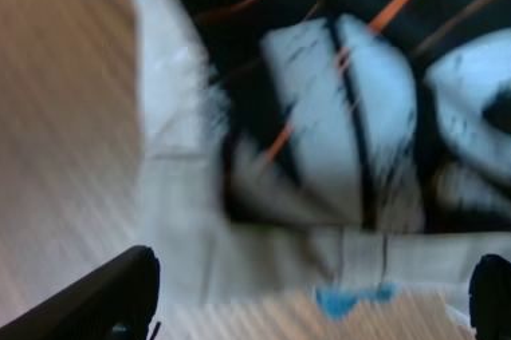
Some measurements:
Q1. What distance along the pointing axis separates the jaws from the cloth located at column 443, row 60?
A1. About 10.8 cm.

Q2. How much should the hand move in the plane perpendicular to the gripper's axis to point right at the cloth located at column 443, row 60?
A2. Right: 5.4 cm, then up: 1.2 cm.

